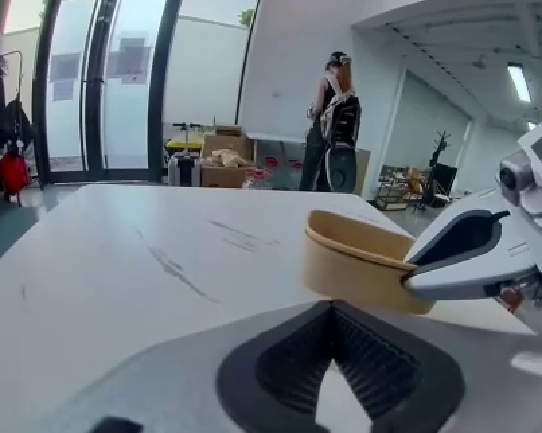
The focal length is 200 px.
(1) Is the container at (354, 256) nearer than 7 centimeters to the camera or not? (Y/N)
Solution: N
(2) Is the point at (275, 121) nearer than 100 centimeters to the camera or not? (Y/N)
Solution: N
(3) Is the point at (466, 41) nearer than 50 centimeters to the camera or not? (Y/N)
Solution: N
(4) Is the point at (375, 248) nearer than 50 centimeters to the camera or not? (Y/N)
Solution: Y
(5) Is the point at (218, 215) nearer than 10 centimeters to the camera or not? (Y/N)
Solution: N
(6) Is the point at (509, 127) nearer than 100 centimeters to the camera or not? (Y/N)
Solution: N
